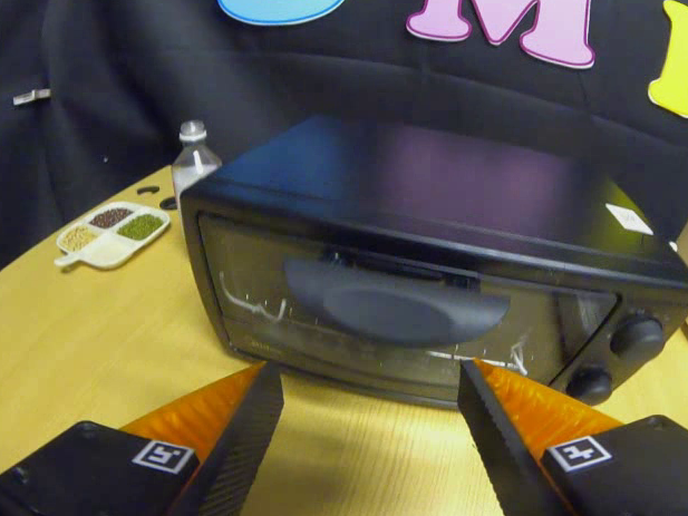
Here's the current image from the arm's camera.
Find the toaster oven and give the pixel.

(426, 253)

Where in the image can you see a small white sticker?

(629, 220)

